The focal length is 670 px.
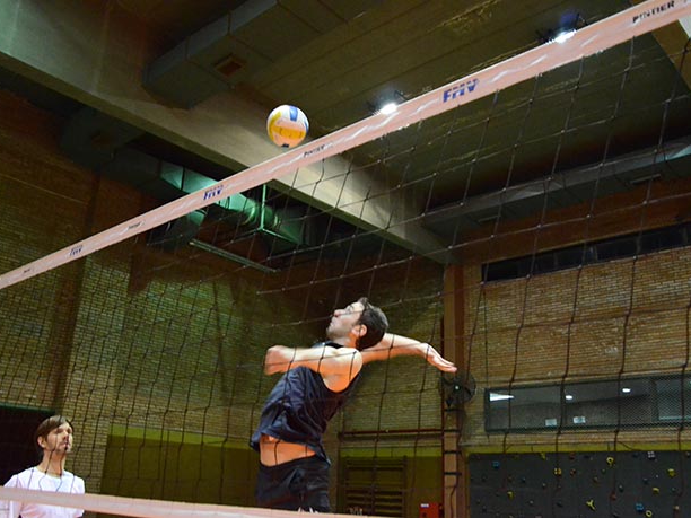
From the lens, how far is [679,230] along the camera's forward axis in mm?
10162

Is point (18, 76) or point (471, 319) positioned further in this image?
point (471, 319)

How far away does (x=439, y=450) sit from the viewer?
1183 centimetres

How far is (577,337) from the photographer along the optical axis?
10.6 metres

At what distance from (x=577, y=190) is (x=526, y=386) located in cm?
325

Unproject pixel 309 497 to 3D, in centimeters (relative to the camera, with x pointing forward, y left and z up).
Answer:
(291, 15, -103)

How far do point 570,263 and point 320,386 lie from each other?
29.3 feet

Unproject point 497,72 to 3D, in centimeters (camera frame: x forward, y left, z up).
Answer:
(319, -72, 88)

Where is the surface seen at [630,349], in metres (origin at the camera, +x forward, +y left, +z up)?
(10.07, -4.26, -1.35)

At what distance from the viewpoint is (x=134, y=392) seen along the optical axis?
1052 cm

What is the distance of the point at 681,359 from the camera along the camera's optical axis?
9667mm

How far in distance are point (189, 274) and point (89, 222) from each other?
2.14 meters

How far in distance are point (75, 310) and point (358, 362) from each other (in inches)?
323

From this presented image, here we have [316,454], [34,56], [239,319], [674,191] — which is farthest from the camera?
[239,319]

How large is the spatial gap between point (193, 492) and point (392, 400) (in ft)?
12.9

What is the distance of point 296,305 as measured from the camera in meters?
13.9

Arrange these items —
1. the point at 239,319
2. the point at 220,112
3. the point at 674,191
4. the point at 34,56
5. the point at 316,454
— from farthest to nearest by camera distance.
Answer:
the point at 239,319 → the point at 674,191 → the point at 220,112 → the point at 34,56 → the point at 316,454

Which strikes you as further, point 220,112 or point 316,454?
point 220,112

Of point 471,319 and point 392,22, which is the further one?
point 471,319

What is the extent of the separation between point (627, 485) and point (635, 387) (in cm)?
140

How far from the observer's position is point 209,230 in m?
12.3

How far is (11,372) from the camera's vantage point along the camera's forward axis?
933 cm

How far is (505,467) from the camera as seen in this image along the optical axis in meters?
10.4
